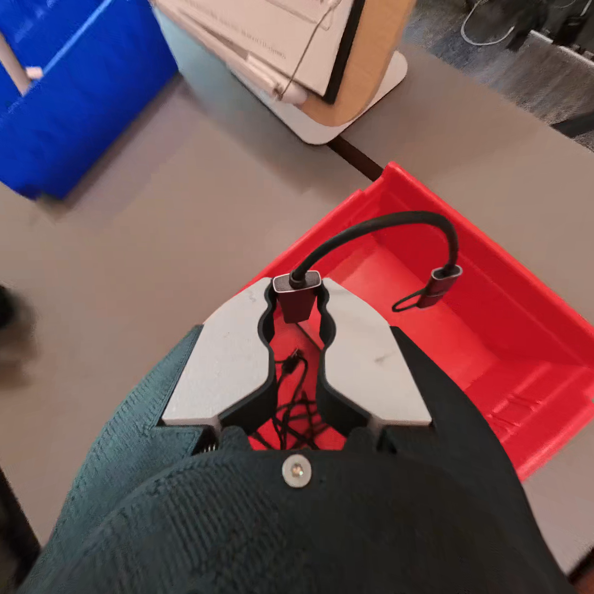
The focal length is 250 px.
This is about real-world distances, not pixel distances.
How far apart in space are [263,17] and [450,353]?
1.146 ft

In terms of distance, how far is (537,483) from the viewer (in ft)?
0.760

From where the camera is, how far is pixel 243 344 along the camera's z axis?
85 mm

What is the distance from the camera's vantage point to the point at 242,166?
33.7 centimetres

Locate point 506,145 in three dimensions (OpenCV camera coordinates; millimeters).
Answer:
(244, -177, 291)

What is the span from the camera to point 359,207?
21.7 centimetres

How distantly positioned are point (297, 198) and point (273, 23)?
0.498 feet

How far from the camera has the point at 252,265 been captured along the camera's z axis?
12.28 inches

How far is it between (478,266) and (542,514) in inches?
9.39

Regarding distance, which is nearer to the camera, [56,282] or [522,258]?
[522,258]

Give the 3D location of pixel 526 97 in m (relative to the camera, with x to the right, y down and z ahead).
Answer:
(0.939, -0.815, 1.020)

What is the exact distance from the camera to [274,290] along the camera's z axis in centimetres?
12.2

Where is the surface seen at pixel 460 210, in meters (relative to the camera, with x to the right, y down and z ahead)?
(0.188, -0.099, 0.286)

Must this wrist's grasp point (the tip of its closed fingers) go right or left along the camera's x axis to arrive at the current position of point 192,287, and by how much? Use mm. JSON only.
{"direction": "left", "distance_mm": 134}

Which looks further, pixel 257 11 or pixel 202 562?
pixel 257 11

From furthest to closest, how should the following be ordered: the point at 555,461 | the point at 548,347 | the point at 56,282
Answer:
the point at 56,282 > the point at 555,461 > the point at 548,347

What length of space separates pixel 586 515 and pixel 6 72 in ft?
2.903

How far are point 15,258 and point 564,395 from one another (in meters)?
0.639

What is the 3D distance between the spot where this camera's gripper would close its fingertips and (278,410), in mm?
188

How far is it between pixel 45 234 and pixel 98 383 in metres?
0.238

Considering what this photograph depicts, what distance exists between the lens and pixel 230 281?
1.026ft

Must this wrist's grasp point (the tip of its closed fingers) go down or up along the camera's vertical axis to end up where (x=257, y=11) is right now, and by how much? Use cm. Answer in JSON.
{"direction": "up", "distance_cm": 22.8}

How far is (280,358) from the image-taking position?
28.6 cm

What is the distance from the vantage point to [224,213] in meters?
0.330

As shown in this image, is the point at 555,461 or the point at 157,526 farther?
the point at 555,461

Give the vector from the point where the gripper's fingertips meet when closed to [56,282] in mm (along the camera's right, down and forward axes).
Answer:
(-336, -13, 204)

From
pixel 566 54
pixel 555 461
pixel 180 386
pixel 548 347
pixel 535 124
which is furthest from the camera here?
pixel 566 54
